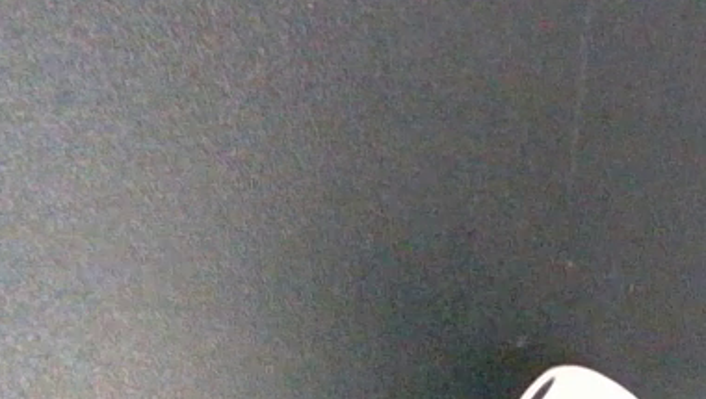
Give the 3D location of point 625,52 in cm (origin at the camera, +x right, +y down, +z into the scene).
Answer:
(3.3, -1.8, 9.3)

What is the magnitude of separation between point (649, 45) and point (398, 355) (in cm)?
5.0

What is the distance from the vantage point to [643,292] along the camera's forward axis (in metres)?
0.098

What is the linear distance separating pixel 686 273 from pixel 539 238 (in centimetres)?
1.9

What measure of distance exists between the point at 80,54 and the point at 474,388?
6.3cm

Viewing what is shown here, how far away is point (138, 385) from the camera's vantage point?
10.7 centimetres

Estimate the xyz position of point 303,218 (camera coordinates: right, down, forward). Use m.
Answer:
(-0.006, 0.002, 0.101)

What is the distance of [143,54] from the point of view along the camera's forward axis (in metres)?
0.099

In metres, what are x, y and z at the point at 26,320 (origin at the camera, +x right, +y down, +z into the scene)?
(-0.040, 0.015, 0.106)

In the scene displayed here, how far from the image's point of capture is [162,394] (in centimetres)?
10.7

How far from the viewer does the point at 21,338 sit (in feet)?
0.351

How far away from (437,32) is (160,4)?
3.2 centimetres

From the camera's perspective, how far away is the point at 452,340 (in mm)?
102

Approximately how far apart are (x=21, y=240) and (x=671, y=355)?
83mm

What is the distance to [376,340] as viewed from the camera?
103 mm

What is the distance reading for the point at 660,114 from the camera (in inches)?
3.70

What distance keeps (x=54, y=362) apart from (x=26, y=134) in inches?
1.14

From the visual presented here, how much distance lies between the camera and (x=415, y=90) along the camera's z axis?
0.096 m
